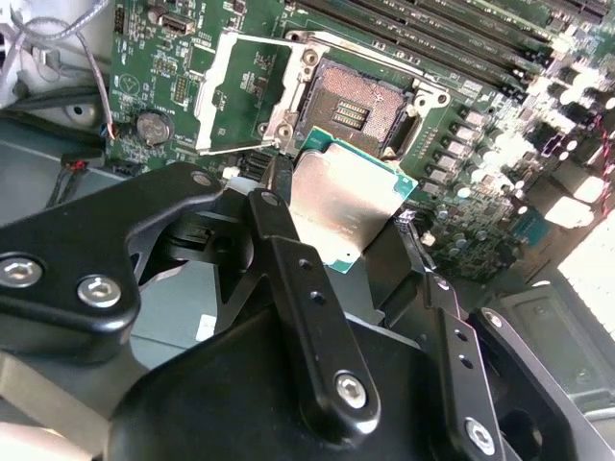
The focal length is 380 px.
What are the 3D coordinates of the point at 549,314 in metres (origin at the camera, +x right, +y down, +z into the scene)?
(0.149, 0.053, 0.230)

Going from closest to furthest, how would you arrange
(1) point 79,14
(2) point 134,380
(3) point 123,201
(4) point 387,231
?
(2) point 134,380
(3) point 123,201
(4) point 387,231
(1) point 79,14

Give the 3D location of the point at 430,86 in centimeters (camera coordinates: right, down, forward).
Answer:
(7.3, -8.3, 22.3)

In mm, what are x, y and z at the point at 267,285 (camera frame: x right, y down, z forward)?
(-9, 13, 86)

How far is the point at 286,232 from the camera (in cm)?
9.8

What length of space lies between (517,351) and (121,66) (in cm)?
24.1

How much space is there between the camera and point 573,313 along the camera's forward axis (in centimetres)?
22.9

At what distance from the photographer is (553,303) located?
235mm

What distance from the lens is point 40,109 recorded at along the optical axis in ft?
0.826

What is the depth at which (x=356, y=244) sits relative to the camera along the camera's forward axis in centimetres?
15.6

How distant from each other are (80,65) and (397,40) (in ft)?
0.645

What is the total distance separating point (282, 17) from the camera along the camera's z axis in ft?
0.672

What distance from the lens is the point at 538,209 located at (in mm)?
249

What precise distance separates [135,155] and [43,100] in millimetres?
66

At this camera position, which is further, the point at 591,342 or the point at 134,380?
the point at 591,342

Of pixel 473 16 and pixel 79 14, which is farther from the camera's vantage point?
pixel 79 14

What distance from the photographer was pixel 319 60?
0.213 meters

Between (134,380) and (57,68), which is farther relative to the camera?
(57,68)

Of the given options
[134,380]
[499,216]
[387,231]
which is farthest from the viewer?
[499,216]

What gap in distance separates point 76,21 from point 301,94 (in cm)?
11.4

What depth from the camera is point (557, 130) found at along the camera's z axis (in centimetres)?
22.9

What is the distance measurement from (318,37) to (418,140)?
0.089 meters

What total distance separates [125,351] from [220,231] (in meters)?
0.044
